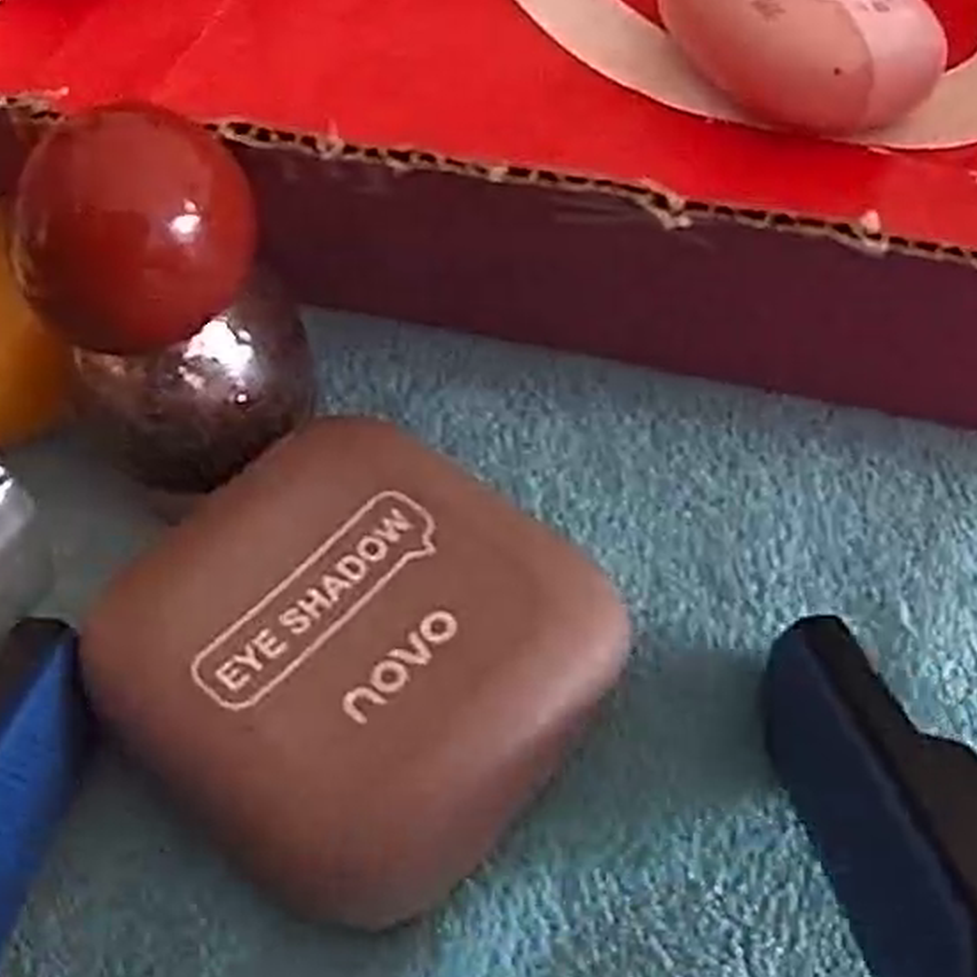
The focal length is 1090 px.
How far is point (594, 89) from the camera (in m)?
0.188
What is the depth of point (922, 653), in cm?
11.7
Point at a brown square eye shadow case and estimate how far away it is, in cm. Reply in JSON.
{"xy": [359, 656], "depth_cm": 10.3}
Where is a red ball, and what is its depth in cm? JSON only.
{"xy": [133, 217], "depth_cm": 10.2}
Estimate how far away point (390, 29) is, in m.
0.199
